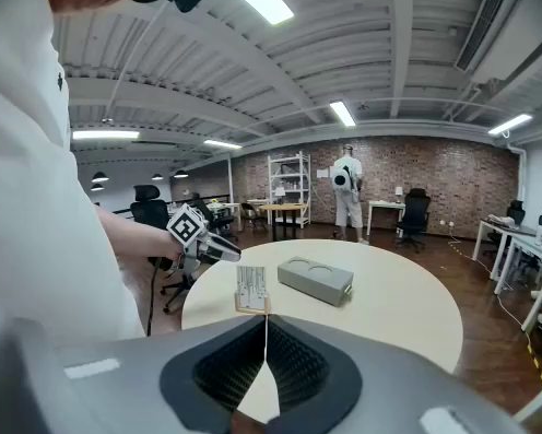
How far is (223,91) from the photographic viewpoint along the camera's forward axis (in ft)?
8.604

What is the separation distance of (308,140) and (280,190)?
71.81 inches

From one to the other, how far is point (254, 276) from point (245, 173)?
18.490 feet

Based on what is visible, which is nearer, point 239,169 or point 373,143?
point 373,143

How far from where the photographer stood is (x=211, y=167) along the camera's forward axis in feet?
19.773

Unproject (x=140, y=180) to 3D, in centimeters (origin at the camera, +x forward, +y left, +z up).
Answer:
(495.9, 458.8, 138.5)

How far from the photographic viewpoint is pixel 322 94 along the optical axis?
107.00 inches

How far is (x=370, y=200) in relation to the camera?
365.8cm

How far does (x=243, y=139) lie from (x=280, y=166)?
65.12 inches

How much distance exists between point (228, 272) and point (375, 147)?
4.213 m

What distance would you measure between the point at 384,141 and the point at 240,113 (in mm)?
3342

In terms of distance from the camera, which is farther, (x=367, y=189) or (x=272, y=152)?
(x=272, y=152)

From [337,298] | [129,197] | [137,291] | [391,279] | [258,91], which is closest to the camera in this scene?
[337,298]

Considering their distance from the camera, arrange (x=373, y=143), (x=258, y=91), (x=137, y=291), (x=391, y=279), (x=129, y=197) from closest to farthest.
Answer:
(x=391, y=279)
(x=137, y=291)
(x=258, y=91)
(x=373, y=143)
(x=129, y=197)

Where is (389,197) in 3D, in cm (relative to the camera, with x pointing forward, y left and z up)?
(339.5, -272.5, 50.7)

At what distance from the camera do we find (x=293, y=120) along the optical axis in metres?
4.049

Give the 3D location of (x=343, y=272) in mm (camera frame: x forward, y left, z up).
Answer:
(499, -239, -178)

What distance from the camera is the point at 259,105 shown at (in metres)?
3.301

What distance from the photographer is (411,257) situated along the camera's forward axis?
2.139 metres

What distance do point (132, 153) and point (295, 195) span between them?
5350 mm

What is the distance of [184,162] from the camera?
599.9cm

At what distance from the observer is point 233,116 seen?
347.6 centimetres

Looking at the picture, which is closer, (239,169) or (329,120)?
(329,120)
